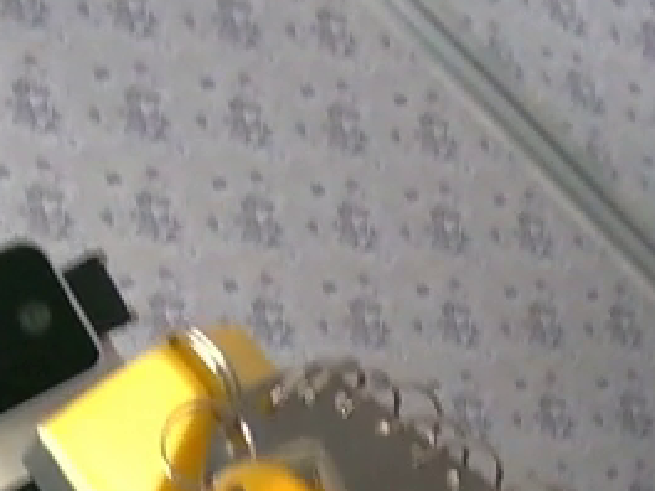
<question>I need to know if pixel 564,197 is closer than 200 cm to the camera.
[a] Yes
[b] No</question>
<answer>a</answer>
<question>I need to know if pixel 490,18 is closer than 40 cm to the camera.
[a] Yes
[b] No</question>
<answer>b</answer>
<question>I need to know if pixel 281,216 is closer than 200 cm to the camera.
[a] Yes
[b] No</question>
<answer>a</answer>
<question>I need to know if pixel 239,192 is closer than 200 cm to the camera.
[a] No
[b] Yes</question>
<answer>b</answer>
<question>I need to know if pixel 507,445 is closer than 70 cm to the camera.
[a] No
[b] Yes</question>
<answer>a</answer>
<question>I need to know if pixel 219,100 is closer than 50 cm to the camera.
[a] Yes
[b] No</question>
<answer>b</answer>
